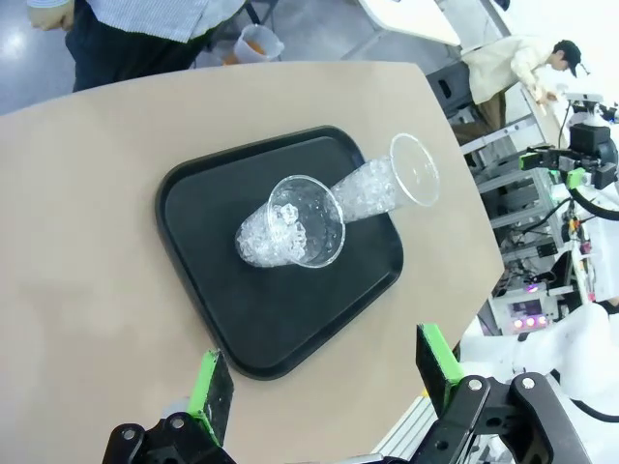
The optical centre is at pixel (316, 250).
<question>Output the position of the cup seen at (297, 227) relative to the camera: x, y, z in centimetres, axes x right, y down, z forward.</question>
<answer>(-2.2, -2.5, 37.3)</answer>
